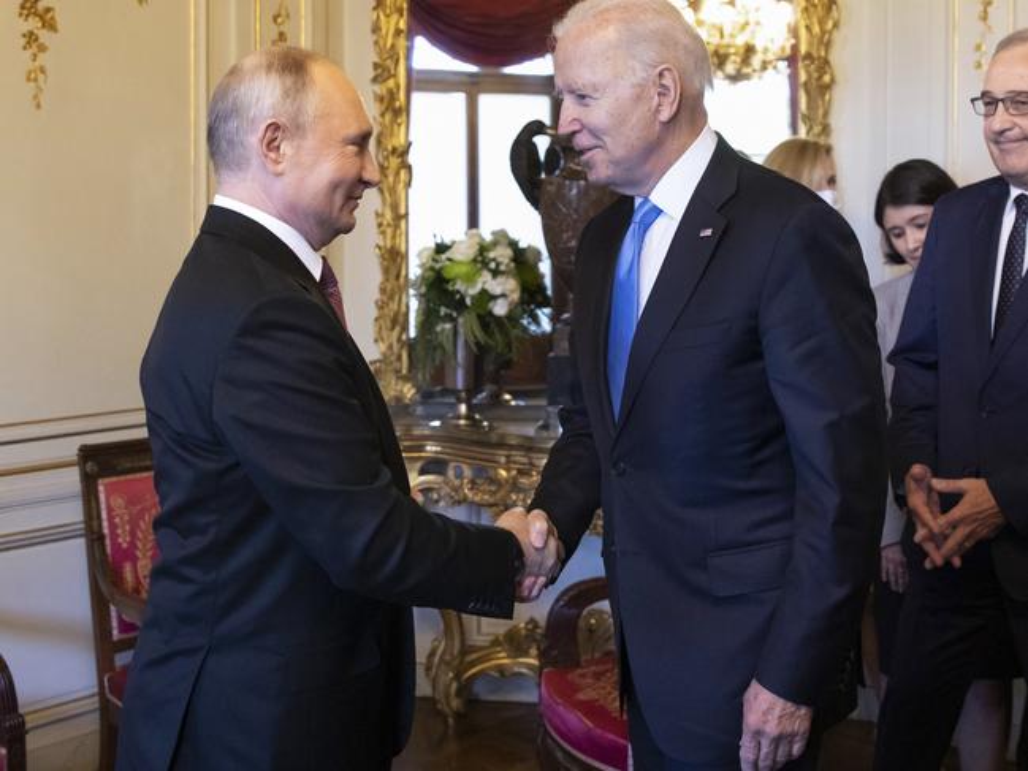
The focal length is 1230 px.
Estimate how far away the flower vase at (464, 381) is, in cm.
422.3
